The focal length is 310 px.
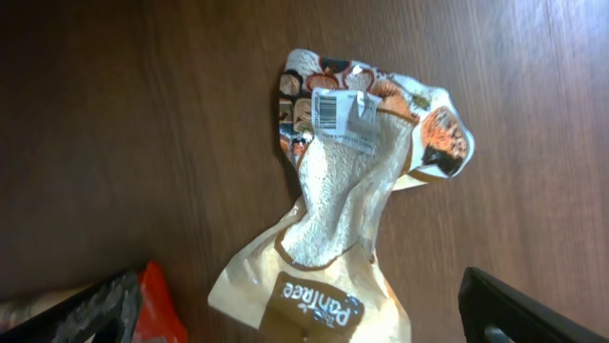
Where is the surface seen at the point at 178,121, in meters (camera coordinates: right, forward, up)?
(-0.103, 0.256, 0.041)

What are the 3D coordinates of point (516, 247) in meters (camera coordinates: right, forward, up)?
(0.157, 0.224, -0.056)

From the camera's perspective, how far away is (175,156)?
262 millimetres

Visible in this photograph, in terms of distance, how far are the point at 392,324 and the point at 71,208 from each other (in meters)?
0.301

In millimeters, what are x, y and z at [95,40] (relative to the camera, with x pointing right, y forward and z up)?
(-174, 259, 110)

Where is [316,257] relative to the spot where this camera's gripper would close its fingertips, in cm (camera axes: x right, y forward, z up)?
(1.1, 12.4, -2.7)

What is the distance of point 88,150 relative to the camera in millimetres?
277

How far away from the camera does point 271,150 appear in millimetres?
246

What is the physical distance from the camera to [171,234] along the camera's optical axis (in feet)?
0.902

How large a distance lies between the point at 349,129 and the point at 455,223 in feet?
0.355

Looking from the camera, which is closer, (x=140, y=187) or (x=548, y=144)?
(x=548, y=144)

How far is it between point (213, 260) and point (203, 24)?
7.71 inches

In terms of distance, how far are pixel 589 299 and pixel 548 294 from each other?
0.026 m

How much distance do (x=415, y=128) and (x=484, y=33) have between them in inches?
3.74

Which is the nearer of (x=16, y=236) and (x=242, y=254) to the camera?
(x=242, y=254)

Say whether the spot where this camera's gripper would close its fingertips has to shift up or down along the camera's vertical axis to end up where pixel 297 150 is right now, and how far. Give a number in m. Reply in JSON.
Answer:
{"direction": "up", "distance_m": 0.050}

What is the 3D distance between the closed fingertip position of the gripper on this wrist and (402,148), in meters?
0.115

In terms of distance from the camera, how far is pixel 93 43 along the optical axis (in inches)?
10.21

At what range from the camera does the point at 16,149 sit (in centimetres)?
29.2

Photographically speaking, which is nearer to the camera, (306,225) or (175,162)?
(306,225)

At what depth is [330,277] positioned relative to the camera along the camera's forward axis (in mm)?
221

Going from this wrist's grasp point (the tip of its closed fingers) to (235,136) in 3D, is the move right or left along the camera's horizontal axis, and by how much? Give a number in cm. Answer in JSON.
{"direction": "left", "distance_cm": 5.3}

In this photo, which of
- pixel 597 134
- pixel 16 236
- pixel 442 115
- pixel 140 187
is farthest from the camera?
pixel 16 236

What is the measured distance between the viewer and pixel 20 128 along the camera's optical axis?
287 mm

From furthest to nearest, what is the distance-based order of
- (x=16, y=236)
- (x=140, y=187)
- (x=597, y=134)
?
(x=16, y=236) > (x=140, y=187) > (x=597, y=134)

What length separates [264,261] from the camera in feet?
0.734

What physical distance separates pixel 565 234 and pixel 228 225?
0.832ft
